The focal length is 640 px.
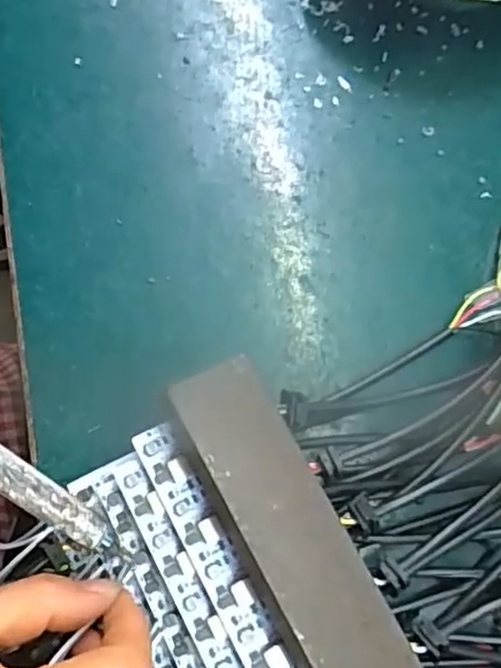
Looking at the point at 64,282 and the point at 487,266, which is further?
the point at 487,266

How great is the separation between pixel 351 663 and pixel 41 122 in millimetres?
261

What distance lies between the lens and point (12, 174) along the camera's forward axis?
0.291m

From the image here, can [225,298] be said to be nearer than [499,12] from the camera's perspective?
Yes

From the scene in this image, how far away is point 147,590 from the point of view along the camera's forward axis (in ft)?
0.791

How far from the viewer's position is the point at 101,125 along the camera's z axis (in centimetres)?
30.4

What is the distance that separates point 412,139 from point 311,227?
0.224 ft

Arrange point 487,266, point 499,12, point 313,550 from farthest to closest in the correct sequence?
1. point 499,12
2. point 487,266
3. point 313,550

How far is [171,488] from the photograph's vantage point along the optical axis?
0.238 meters

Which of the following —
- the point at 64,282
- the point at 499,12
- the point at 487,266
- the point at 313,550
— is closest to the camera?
the point at 313,550

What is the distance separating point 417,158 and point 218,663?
0.241 meters

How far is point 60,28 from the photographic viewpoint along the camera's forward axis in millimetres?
312

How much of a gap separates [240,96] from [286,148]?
0.116 ft

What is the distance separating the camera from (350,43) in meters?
0.336

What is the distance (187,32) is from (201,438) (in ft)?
0.696

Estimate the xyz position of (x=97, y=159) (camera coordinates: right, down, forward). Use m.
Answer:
(-0.075, -0.084, 0.301)

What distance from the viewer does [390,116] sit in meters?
0.331

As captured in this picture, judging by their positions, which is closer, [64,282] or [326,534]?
[326,534]

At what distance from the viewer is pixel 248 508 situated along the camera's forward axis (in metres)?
0.223

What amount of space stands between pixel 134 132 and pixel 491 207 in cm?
17.2

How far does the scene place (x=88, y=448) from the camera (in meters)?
0.264

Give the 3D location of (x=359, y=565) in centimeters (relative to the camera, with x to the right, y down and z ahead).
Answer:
(3.5, 7.9, 22.8)

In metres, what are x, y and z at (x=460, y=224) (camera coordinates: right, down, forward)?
(0.094, -0.051, 0.324)
